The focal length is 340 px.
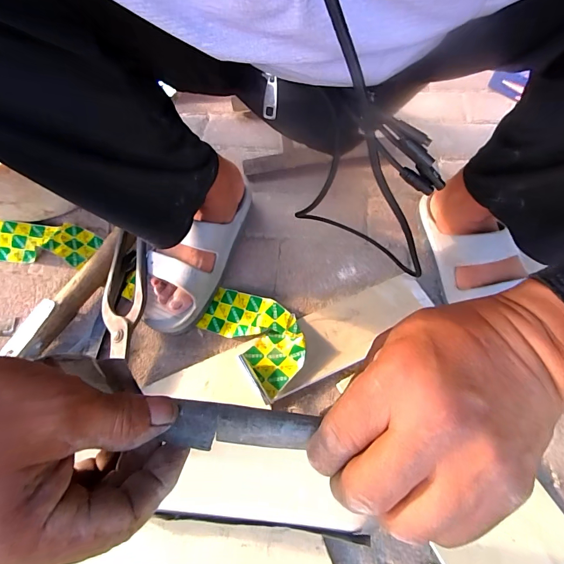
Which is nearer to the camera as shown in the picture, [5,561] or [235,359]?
[5,561]

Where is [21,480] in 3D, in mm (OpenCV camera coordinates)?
(-98, 75, 130)

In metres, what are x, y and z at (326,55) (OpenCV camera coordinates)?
(0.023, -0.116, 0.177)

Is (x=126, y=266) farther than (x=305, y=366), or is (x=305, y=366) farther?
(x=126, y=266)

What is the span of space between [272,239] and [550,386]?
1.451 ft

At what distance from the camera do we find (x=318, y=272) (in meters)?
0.526

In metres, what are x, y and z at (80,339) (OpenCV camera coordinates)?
(-0.285, 0.081, 0.485)

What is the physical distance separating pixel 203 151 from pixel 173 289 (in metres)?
0.188

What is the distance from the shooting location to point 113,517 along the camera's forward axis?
15.2cm

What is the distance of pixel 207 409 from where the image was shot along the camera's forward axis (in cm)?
20.3

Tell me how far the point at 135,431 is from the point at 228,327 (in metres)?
0.311

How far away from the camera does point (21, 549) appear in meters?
0.126

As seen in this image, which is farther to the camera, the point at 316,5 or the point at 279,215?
the point at 279,215

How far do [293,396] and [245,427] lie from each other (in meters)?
0.252

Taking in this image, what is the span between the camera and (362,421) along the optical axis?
0.161m

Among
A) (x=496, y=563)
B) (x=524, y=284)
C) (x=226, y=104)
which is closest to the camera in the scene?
(x=524, y=284)

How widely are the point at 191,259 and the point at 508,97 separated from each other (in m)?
0.702

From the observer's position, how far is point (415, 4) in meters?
0.157

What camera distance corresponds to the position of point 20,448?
132 mm

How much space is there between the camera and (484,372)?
0.495 feet

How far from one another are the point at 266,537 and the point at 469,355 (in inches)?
12.91

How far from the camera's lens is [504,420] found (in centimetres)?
14.4

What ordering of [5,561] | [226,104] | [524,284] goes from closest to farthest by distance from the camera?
[5,561] → [524,284] → [226,104]
